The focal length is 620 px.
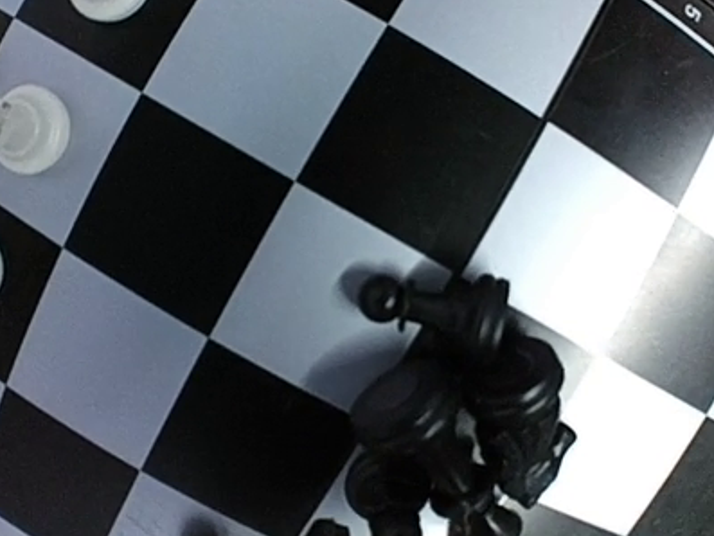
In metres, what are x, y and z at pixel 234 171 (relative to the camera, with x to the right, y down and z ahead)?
(-0.021, -0.016, 0.103)

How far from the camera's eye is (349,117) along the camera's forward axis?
0.102m

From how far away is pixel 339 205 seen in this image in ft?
0.343

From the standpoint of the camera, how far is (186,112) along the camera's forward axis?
0.101 metres

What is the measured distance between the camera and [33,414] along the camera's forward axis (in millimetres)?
109

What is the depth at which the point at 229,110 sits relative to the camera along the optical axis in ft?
0.333

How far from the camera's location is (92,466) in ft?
0.364

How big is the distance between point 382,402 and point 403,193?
0.116 feet

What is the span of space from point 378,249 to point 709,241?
0.065m

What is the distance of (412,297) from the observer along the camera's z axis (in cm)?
10.1

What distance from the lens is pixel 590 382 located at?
111mm

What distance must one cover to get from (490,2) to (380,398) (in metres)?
0.071

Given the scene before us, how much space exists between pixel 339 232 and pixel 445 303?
0.071 ft

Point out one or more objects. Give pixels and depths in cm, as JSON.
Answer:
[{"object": "board", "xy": [276, 51], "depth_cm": 10.0}]

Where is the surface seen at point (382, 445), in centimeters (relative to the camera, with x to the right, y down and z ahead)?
(0.4, 2.9, 9.9)
